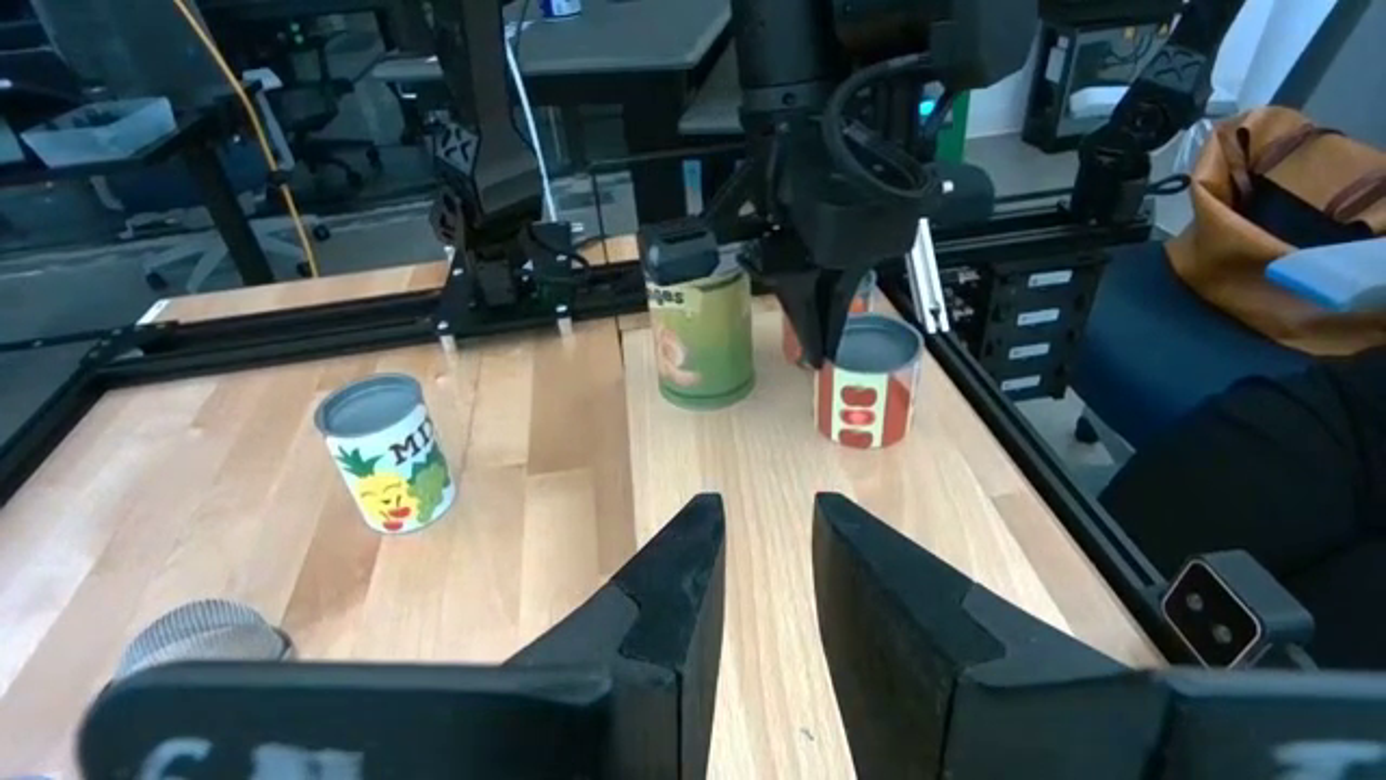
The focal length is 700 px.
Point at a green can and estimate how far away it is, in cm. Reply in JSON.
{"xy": [700, 310], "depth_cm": 42.5}
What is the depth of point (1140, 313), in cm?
108.6
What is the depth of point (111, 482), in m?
0.52
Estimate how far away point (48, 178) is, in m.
1.53
